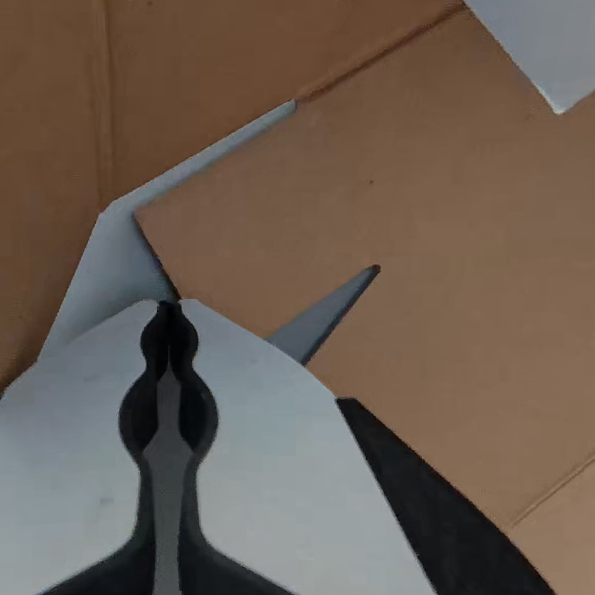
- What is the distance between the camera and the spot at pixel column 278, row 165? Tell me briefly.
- Its depth is about 6.0 inches.
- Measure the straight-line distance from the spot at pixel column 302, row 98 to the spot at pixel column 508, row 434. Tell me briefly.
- Estimated: 4.9 inches.
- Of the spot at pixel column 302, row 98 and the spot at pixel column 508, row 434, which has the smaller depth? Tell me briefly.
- Going with the spot at pixel column 302, row 98.
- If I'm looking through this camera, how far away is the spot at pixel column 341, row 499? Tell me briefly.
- The depth is 3.0 inches.
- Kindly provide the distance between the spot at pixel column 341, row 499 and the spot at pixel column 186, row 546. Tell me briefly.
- 0.9 inches
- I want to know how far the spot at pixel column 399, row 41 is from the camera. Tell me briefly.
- 6.5 inches or so.
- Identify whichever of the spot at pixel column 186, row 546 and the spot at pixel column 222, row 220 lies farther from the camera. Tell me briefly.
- Probably the spot at pixel column 222, row 220.
